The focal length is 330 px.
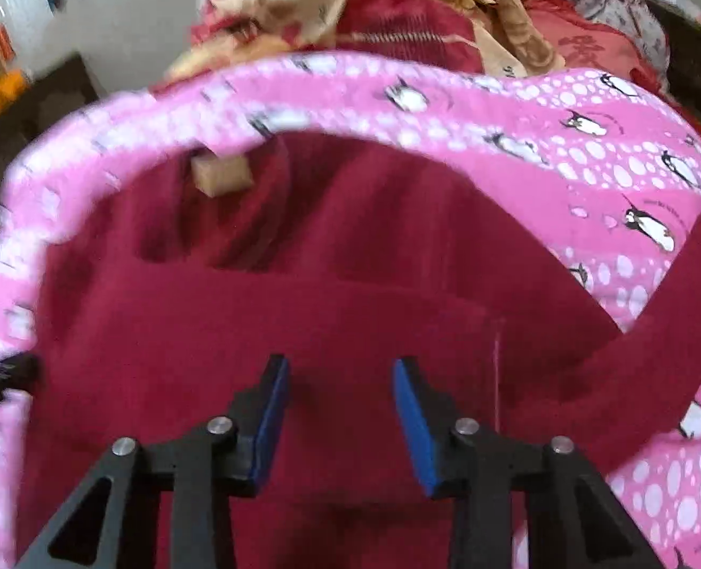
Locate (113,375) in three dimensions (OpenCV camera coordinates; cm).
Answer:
(-13.2, 5.2, 14.4)

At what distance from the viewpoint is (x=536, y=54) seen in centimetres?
44.7

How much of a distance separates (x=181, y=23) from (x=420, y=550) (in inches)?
58.82

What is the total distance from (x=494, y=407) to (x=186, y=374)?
0.140 m

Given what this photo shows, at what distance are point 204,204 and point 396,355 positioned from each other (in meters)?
0.146

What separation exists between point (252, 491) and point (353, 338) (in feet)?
0.262

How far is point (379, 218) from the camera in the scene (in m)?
0.160

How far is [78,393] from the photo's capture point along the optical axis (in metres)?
0.136

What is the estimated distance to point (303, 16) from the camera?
0.437 metres

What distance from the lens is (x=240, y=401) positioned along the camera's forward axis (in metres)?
0.088

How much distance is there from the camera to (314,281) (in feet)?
0.489

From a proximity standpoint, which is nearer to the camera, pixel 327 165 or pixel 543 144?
pixel 327 165

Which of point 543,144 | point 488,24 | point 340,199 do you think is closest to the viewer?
point 340,199

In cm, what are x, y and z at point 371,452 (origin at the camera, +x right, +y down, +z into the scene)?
(0.8, 6.5, 11.4)

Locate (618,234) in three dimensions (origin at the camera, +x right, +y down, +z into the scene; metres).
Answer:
(0.176, -0.031, 0.159)

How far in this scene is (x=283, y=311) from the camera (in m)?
0.145

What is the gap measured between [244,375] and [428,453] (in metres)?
0.092

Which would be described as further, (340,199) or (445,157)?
(445,157)

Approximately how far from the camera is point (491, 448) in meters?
0.067

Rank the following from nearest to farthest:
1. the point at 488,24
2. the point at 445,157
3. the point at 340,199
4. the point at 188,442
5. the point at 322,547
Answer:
the point at 188,442
the point at 322,547
the point at 340,199
the point at 445,157
the point at 488,24

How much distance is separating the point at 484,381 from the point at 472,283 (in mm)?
45

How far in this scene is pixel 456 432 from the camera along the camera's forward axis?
74 millimetres

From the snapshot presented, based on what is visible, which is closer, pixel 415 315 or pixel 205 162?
pixel 415 315
